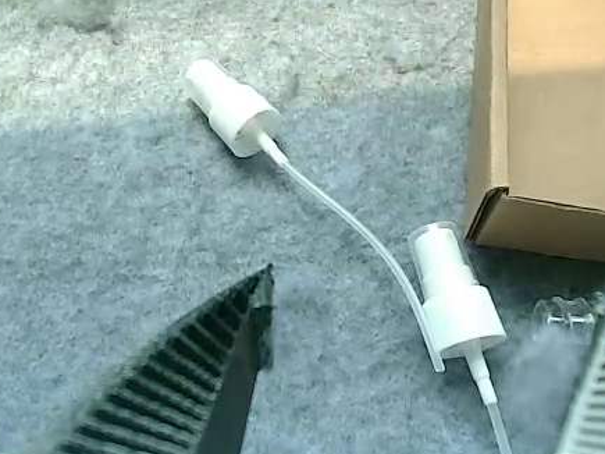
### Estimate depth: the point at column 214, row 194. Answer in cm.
It's 24 cm away.

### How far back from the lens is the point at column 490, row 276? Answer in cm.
Its depth is about 22 cm.

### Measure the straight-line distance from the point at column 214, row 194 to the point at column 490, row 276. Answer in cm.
It comes to 10 cm.

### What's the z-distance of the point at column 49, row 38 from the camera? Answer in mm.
Estimated at 272 mm.

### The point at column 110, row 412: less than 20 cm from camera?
yes

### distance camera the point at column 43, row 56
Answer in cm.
Maybe 27 cm.

